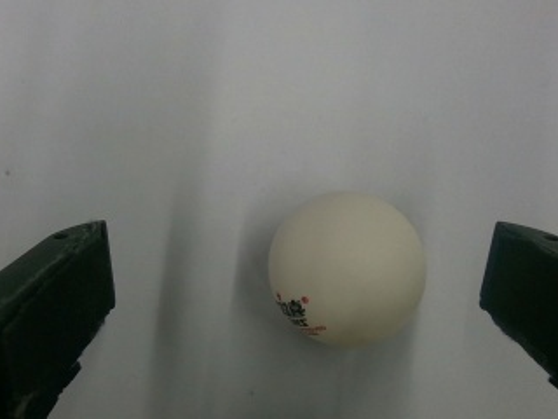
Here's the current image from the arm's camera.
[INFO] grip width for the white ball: 3.8 cm
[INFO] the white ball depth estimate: 8.5 cm
